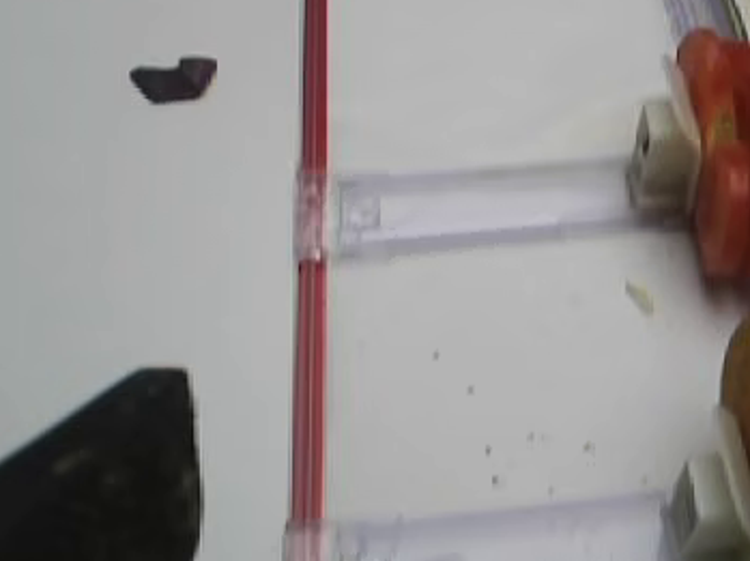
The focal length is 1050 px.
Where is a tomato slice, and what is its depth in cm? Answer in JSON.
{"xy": [725, 200], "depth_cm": 35.9}
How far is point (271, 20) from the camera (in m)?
0.478
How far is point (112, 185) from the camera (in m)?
0.422
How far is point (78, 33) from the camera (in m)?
0.471
